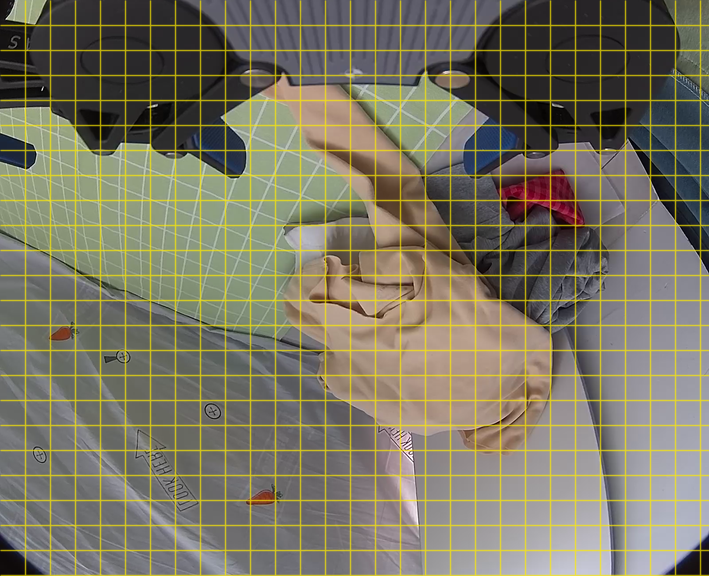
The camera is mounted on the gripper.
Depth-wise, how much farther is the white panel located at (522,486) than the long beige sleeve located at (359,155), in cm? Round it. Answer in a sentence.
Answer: Subtracting the depth of the long beige sleeve located at (359,155) from that of the white panel located at (522,486) gives 5 cm.
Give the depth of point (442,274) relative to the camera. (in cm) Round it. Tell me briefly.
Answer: The depth of point (442,274) is 30 cm.
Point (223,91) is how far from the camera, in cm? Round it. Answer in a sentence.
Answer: Relative to the camera, point (223,91) sits at a depth of 6 cm.
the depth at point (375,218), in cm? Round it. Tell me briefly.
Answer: Point (375,218) is at a depth of 32 cm.
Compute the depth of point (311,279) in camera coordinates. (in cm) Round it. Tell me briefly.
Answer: Point (311,279) sits 38 cm from the camera.
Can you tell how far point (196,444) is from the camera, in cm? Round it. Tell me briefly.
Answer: The camera is separated from point (196,444) by 44 cm.
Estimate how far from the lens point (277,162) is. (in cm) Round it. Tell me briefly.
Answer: The depth of point (277,162) is 33 cm.
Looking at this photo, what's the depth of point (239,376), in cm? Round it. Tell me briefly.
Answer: Measured from the camera, point (239,376) is 56 cm away.
